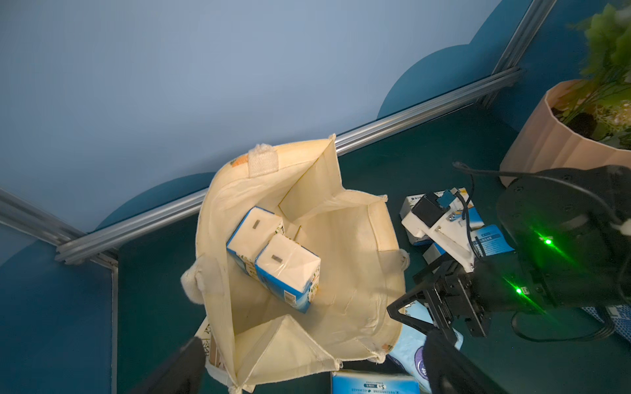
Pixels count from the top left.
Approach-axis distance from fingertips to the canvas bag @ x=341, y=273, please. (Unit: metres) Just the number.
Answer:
0.257
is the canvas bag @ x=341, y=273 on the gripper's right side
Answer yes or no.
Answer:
yes
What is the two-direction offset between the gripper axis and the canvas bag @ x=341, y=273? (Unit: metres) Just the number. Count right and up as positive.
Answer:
0.055, -0.203
